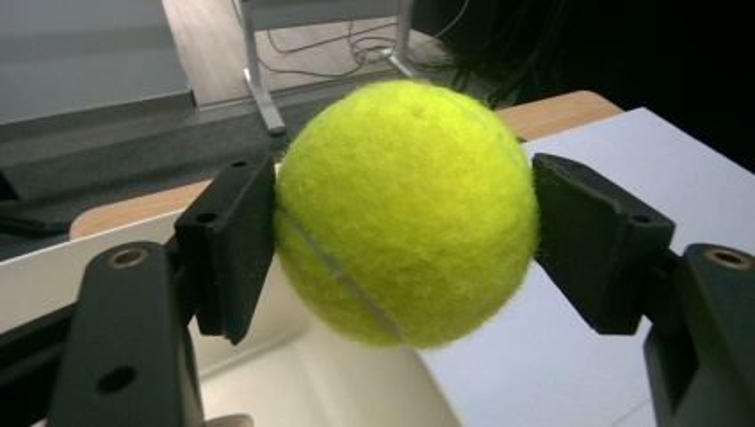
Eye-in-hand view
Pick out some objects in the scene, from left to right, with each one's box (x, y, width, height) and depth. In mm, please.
black cable: [0, 215, 69, 23]; 1104 mm
black cable: [349, 37, 46, 27]; 2178 mm
white paper sheet: [422, 109, 333, 318]; 314 mm

